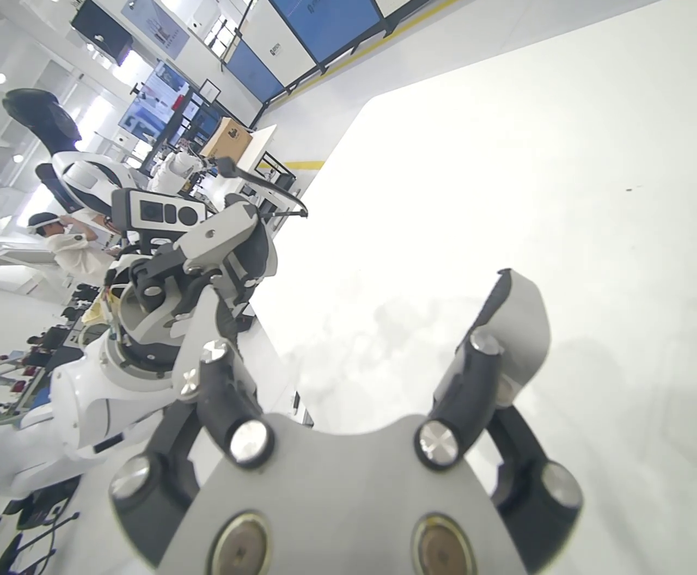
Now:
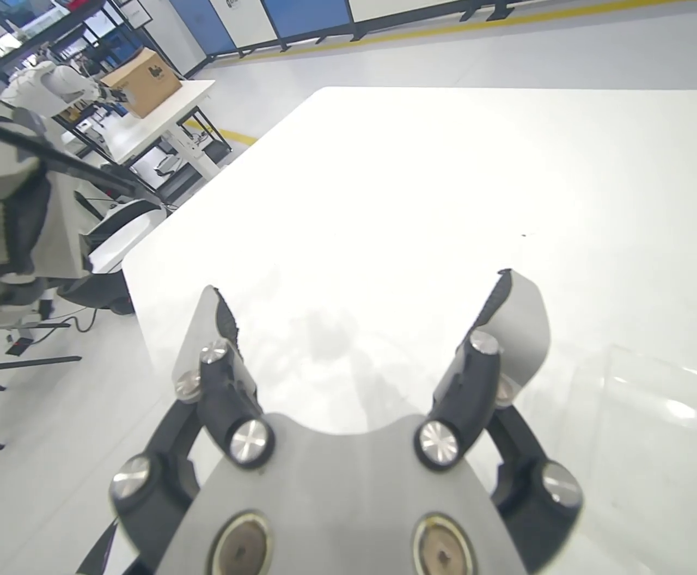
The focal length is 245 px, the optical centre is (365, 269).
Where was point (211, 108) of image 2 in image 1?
[276, 148]
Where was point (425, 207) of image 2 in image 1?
[494, 190]
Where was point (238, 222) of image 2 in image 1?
[320, 242]
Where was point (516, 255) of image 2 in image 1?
[618, 220]
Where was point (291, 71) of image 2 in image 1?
[332, 90]
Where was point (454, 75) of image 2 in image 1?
[502, 27]
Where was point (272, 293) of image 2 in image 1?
[361, 298]
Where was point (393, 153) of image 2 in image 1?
[450, 144]
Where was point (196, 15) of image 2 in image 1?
[250, 72]
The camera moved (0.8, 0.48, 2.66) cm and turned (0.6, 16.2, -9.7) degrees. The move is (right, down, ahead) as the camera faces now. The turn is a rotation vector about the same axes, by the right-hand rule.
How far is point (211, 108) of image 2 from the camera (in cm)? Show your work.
In image 1: (276, 148)
Lens distortion: small
Without the rotation = (276, 148) rotated by (-0.6, -16.2, 9.7) degrees = (214, 112)
Parallax in y = 112 - 108 = 4 px, too small to triangulate
Depth ≈ 287.4 cm
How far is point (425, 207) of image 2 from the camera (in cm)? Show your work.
In image 1: (494, 190)
Lens distortion: small
Without the rotation = (494, 190) rotated by (-0.6, -16.2, 9.7) degrees = (425, 216)
Parallax in y = 216 - 207 = 9 px, too small to triangulate
Depth ≈ 28.6 cm
